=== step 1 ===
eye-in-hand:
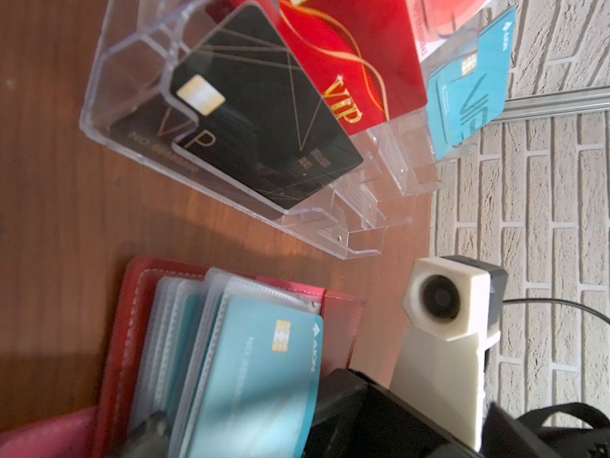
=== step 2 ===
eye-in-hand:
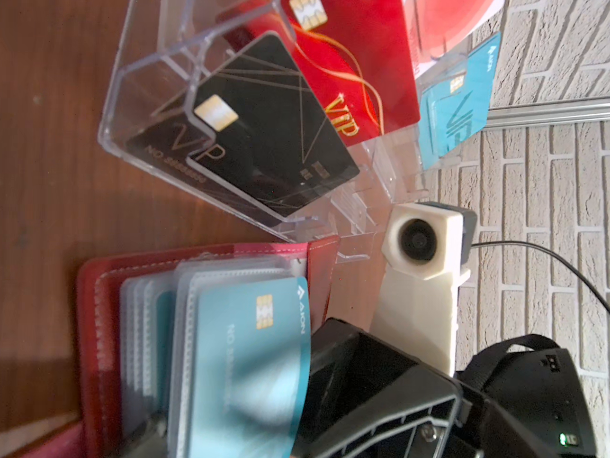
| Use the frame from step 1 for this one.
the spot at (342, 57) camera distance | 118mm |
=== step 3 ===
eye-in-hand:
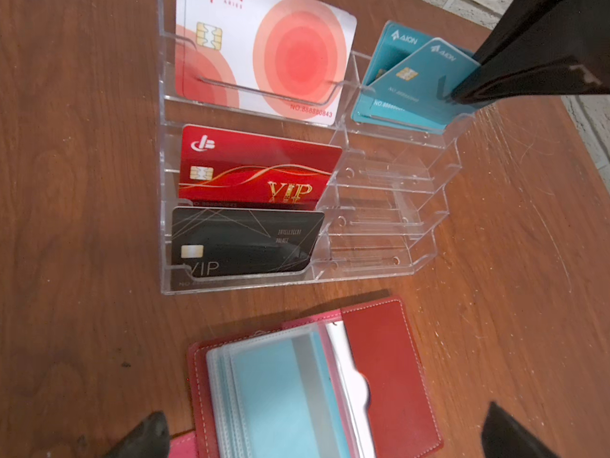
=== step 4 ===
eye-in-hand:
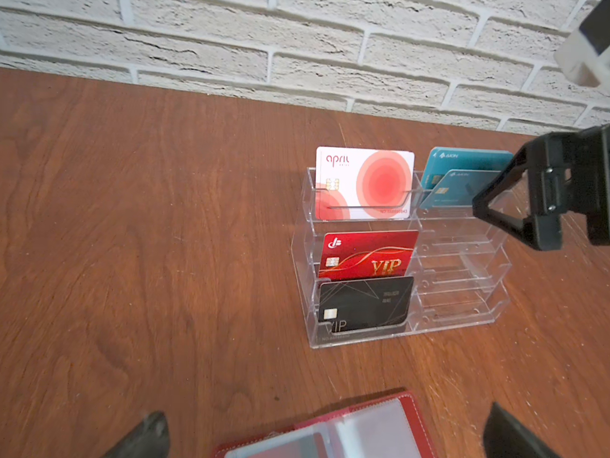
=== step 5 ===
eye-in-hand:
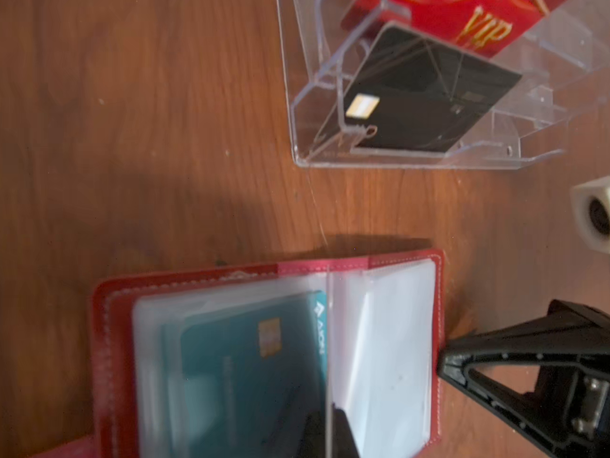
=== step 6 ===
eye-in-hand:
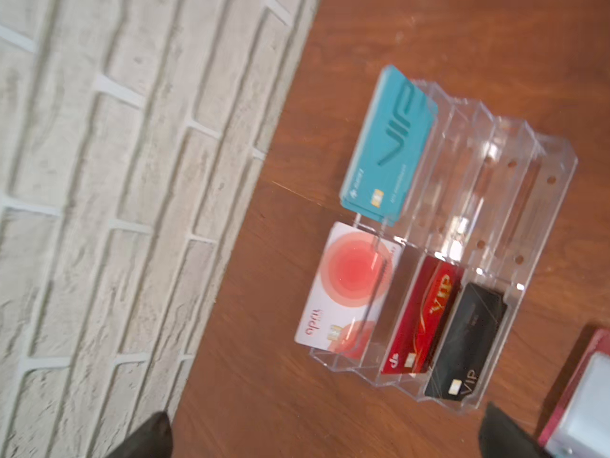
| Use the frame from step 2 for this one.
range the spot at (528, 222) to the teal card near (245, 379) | 766mm |
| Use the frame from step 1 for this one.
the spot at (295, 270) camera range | 193mm |
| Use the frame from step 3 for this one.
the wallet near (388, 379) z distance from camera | 216mm |
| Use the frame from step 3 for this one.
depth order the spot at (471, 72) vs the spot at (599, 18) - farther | The spot at (471, 72) |
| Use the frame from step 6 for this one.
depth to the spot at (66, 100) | 336mm |
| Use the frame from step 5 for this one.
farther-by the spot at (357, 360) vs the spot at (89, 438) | 38mm |
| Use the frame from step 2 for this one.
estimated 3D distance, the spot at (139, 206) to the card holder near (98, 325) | 36mm |
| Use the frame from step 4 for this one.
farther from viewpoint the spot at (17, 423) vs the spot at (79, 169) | The spot at (79, 169) |
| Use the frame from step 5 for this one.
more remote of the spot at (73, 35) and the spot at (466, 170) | The spot at (466, 170) |
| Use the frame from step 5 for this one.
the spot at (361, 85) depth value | 106mm |
